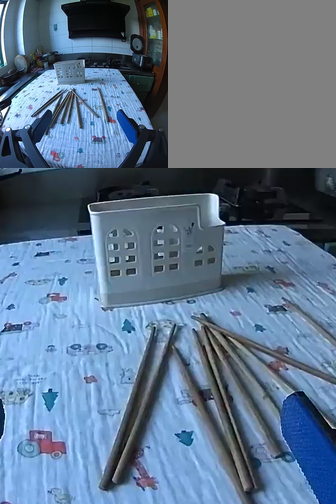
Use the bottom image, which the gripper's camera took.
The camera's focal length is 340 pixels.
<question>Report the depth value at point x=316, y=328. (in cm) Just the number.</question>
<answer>45.0</answer>
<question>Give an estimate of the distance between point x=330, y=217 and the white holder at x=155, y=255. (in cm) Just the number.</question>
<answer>84.8</answer>
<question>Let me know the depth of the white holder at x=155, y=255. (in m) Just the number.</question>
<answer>0.475</answer>
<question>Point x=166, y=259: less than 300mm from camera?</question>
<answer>Nope</answer>
